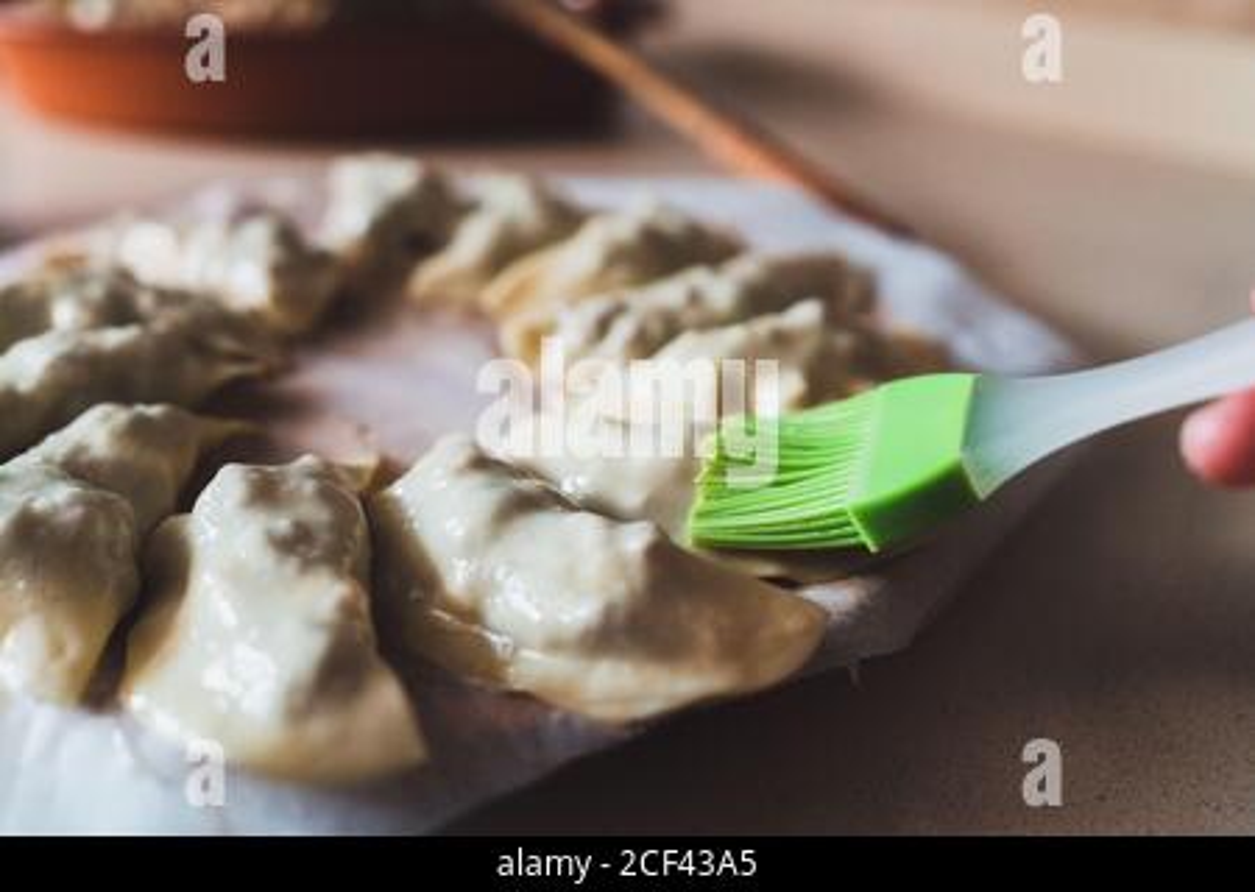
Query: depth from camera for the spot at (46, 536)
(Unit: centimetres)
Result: 50.0
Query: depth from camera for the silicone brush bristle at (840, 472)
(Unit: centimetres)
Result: 51.8
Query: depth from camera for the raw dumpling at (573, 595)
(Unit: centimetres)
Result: 48.8
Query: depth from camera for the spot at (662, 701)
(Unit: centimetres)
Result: 47.6
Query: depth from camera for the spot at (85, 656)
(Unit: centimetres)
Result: 48.5
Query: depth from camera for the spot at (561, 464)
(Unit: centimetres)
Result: 55.5
